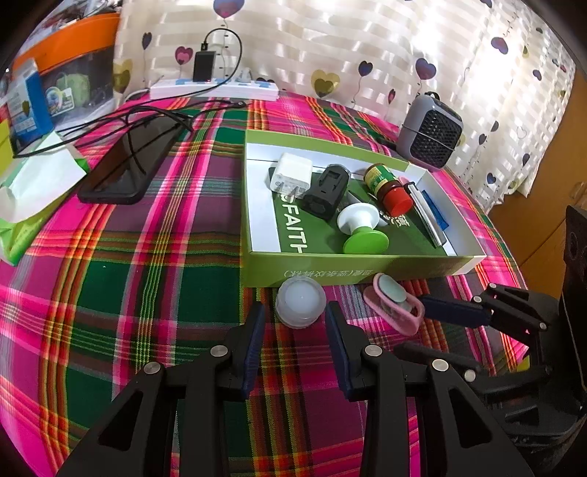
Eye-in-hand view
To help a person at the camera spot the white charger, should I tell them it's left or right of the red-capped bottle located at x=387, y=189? left
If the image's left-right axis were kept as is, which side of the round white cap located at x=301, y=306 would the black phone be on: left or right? left
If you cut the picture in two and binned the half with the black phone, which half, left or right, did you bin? left
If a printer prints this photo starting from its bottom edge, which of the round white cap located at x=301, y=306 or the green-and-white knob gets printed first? the round white cap
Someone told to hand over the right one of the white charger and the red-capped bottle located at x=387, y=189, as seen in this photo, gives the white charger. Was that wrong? yes
